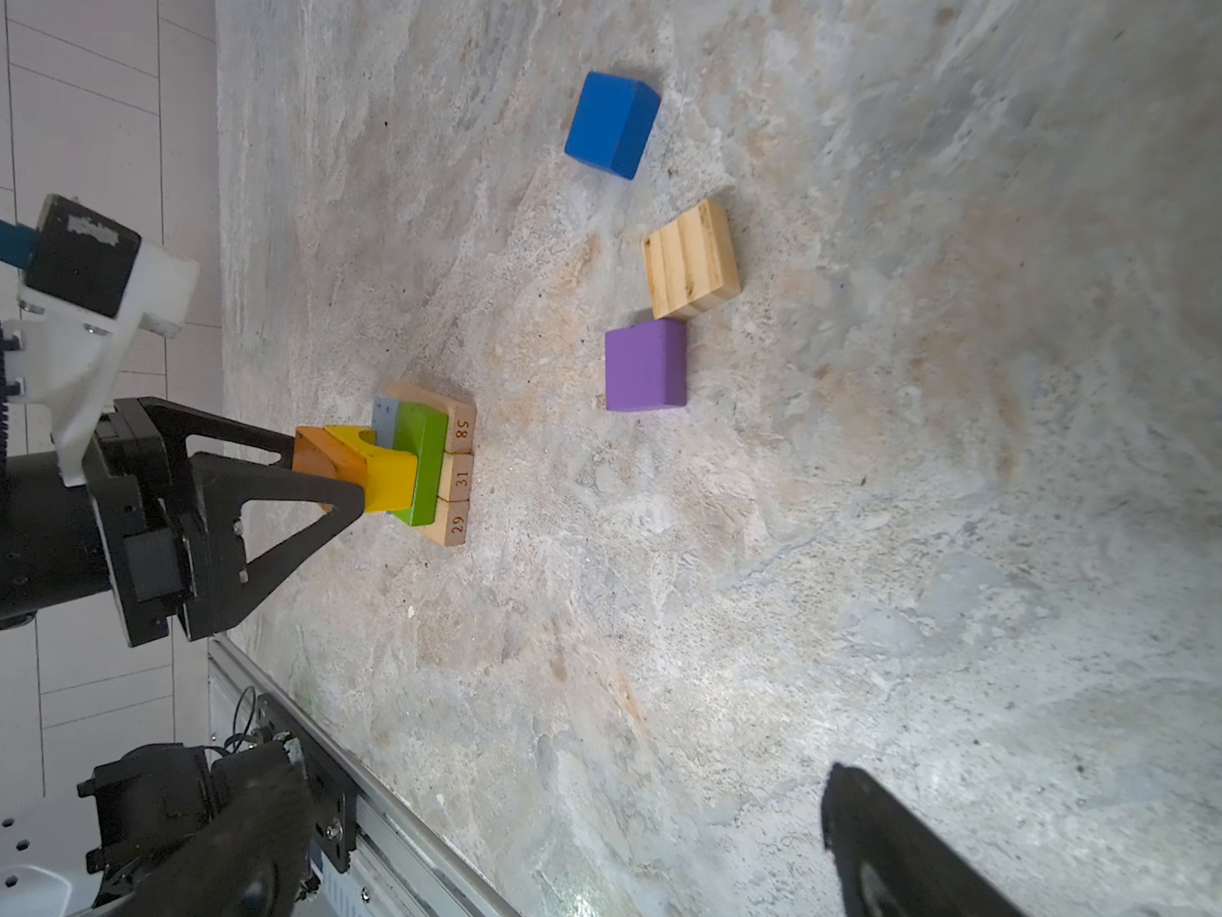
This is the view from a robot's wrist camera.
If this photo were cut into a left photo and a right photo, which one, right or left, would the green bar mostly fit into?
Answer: left
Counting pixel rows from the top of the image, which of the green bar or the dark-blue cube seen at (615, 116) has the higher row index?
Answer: the green bar
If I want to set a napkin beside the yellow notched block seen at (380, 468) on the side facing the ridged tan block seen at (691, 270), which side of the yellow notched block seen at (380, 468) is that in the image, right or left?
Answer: right
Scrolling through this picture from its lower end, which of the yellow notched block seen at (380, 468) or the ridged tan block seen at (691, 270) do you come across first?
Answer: the yellow notched block
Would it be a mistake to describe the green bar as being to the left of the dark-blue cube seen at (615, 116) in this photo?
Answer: no
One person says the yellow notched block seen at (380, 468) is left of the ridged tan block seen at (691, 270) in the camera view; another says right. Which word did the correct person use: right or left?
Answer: left
